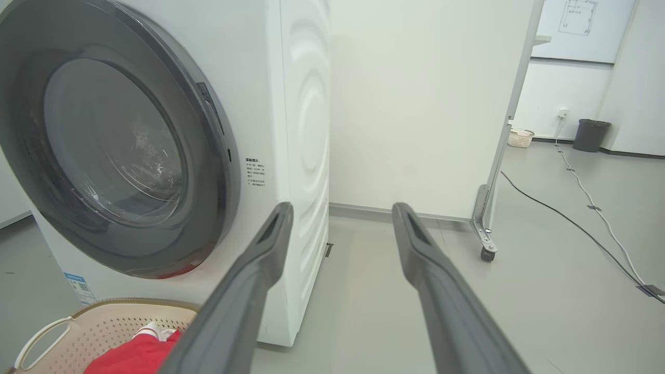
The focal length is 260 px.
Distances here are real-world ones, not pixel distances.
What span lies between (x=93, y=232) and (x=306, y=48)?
514mm

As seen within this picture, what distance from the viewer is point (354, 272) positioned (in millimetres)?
802

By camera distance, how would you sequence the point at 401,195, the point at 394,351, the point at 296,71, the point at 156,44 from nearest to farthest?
the point at 156,44
the point at 296,71
the point at 394,351
the point at 401,195

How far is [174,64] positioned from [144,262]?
13.31 inches

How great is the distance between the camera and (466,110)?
2.519 feet

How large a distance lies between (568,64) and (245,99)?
12.311 feet

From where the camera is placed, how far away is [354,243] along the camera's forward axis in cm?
95.1

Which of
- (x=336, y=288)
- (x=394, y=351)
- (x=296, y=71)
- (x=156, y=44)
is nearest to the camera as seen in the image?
(x=156, y=44)

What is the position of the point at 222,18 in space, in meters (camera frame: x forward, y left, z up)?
(0.305, 0.134, 0.230)

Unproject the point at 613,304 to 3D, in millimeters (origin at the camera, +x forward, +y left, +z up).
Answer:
(658, -773, -268)

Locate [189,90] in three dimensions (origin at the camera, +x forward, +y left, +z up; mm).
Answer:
(309, 175, 144)

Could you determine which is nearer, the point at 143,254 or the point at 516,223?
the point at 143,254

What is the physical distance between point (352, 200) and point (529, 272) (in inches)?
24.84

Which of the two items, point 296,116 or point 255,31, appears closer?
point 255,31

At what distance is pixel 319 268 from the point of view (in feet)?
2.55

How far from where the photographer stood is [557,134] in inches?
109.33

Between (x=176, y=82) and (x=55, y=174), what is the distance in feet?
1.12

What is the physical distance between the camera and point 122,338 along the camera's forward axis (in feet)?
1.70

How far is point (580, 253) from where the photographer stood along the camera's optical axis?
2.909 feet

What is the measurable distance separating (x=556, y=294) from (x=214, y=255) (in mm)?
911

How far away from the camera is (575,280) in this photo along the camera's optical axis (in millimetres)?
756

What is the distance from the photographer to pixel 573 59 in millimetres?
2603

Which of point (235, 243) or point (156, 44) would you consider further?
point (235, 243)
